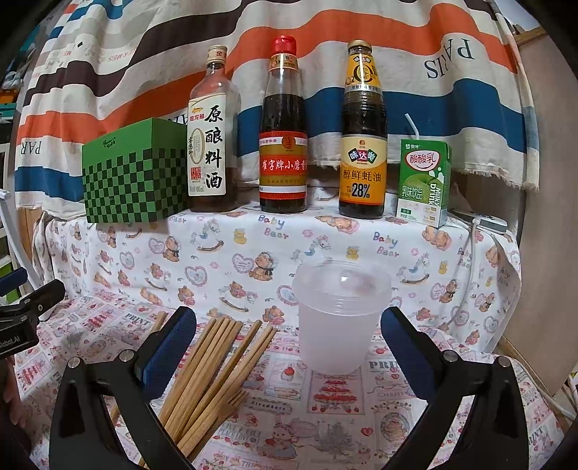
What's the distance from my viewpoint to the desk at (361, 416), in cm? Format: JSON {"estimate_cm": 15.0}
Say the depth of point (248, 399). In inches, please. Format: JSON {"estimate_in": 6.8}
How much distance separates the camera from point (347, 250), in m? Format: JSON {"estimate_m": 0.255}
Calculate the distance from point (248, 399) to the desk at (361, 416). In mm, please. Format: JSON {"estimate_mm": 108}
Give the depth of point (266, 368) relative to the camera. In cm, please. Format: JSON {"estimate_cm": 21.6}
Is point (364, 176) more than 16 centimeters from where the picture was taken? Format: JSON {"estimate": true}
